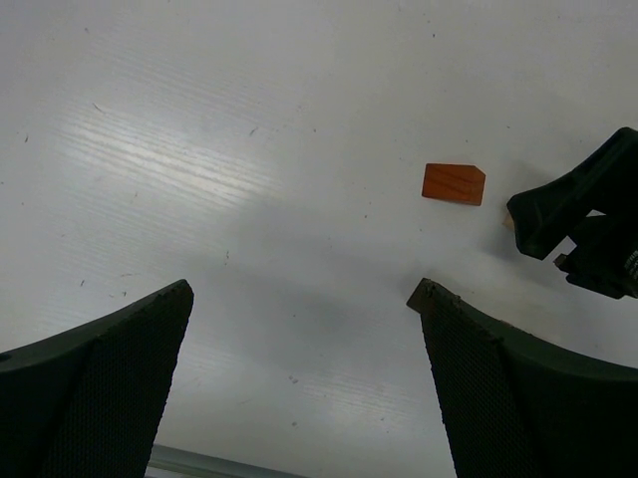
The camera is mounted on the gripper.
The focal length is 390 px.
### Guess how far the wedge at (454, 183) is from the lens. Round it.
It's about 33 centimeters away.

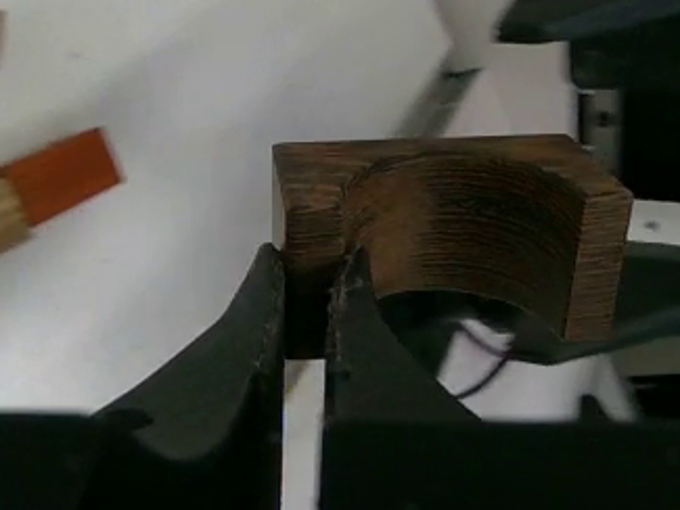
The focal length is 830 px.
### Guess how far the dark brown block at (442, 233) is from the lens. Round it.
It's about 16 centimeters away.

